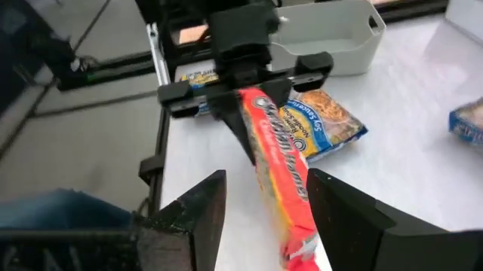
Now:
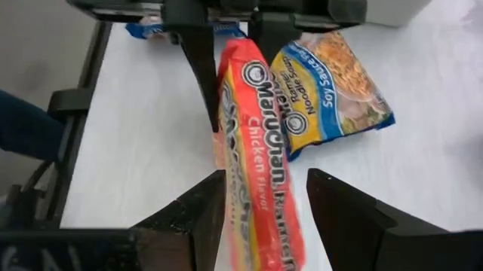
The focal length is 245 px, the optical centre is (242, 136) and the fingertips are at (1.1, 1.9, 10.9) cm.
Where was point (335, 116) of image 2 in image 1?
[324, 135]
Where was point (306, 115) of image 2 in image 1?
[304, 138]
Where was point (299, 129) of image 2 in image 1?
[302, 147]
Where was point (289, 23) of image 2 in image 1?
[284, 81]
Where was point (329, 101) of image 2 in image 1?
[318, 127]
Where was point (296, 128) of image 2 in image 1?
[300, 147]
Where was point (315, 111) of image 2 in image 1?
[310, 134]
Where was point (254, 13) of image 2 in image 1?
[261, 82]
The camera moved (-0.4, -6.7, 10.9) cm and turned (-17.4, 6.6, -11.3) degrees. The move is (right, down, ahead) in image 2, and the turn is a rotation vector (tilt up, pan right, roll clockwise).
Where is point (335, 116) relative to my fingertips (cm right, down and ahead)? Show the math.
In image 1: (324, 135)
Lens distortion: small
Corrected for the turn = (324, 135) rotated by (17.4, -6.6, 11.3) degrees = (302, 74)
Shift in y = 74 - 116 = -42 px
Pixels from centre = 74 - 136 = -62 px
Depth = (focal length * move down - pixels from centre * move ahead) / shift = (245 * (-6.7) - (-62) * 10.9) / (-42) = (-1641.5 - (-675.8)) / (-42) = -965.7 / (-42) = 23.0 cm
Right of the camera = (x - centre x) * depth / focal length = (335 - 242) * 23.0 / 245 = 8.7 cm
Down from the camera = (y - centre y) * depth / focal length = (116 - 136) * 23.0 / 245 = -1.9 cm
Offset = (right, down, depth) - fingertips = (8.7, -1.9, 23.0) - (1.1, 1.9, 10.9) = (7.6, -3.8, 12.1) cm
Between the fingers? no
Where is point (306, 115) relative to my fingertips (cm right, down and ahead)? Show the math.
In image 1: (304, 138)
Lens distortion: small
Corrected for the turn = (304, 138) rotated by (17.4, -6.6, 11.3) degrees = (282, 72)
Shift in y = 72 - 115 = -43 px
Pixels from centre = 72 - 136 = -64 px
Depth = (focal length * move down - pixels from centre * move ahead) / shift = (245 * (-6.7) - (-64) * 10.9) / (-43) = (-1641.5 - (-697.6)) / (-43) = -943.9 / (-43) = 22.0 cm
Right of the camera = (x - centre x) * depth / focal length = (306 - 242) * 22.0 / 245 = 5.7 cm
Down from the camera = (y - centre y) * depth / focal length = (115 - 136) * 22.0 / 245 = -1.9 cm
Offset = (right, down, depth) - fingertips = (5.7, -1.9, 22.0) - (1.1, 1.9, 10.9) = (4.6, -3.8, 11.1) cm
Between the fingers? no
